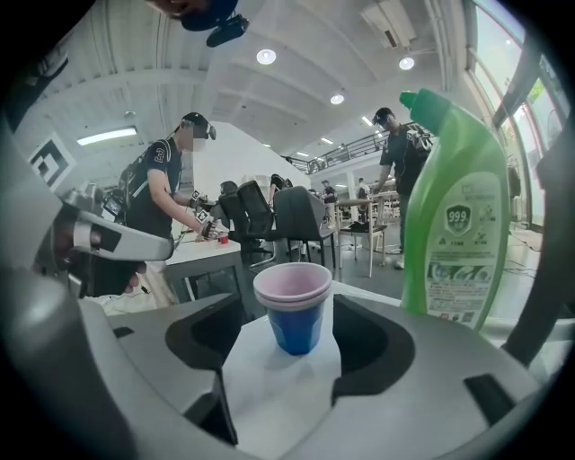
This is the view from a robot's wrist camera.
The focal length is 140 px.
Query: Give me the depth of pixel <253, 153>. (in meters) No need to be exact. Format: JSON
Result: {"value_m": 3.69}
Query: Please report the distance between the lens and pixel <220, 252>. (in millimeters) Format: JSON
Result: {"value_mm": 694}
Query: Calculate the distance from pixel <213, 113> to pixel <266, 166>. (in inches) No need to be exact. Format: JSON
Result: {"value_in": 158}
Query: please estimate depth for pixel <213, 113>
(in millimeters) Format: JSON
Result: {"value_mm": 4419}
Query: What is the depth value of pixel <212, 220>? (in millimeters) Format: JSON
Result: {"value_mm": 717}
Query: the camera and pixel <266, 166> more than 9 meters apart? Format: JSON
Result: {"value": false}
